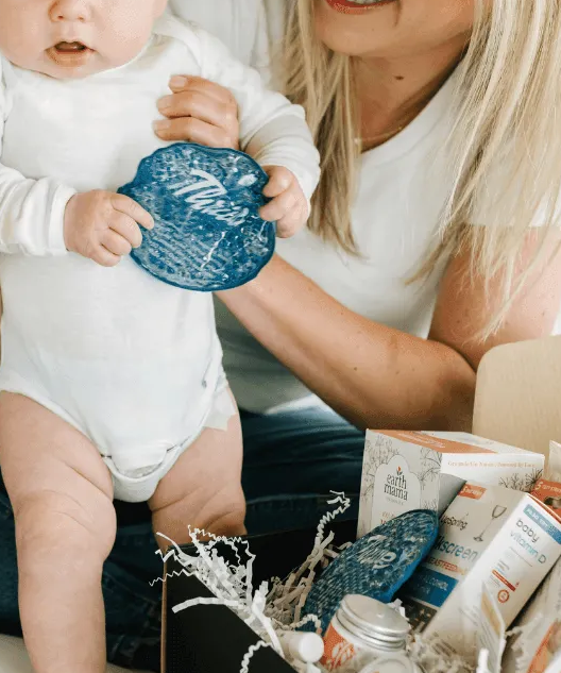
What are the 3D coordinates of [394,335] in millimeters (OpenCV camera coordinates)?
(122, -1, 1281)

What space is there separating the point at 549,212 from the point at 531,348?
0.17 meters

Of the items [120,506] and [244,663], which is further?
[120,506]

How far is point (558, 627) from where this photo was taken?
2.65ft

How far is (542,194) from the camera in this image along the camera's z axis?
1240 millimetres

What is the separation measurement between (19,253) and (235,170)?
7.4 inches

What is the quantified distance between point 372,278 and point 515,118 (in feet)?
0.79

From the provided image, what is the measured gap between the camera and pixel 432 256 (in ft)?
4.39

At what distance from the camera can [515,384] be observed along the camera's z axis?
117 cm

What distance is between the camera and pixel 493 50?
1192 millimetres

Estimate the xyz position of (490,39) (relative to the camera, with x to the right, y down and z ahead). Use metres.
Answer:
(0.21, -0.29, 1.18)

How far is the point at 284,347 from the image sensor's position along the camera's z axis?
1.25 meters

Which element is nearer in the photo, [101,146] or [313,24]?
[101,146]

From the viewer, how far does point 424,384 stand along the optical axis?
4.17ft

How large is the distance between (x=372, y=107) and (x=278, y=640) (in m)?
0.67

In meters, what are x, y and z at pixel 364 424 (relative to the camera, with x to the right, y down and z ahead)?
(0.09, 0.10, 1.31)

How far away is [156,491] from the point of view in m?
1.07

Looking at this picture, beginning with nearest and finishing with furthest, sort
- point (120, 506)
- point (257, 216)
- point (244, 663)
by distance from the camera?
1. point (244, 663)
2. point (257, 216)
3. point (120, 506)

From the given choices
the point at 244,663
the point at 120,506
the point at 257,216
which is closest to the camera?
the point at 244,663

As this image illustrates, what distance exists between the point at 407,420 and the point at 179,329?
0.35 meters

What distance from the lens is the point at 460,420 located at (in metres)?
1.29

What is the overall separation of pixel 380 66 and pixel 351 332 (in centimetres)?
30
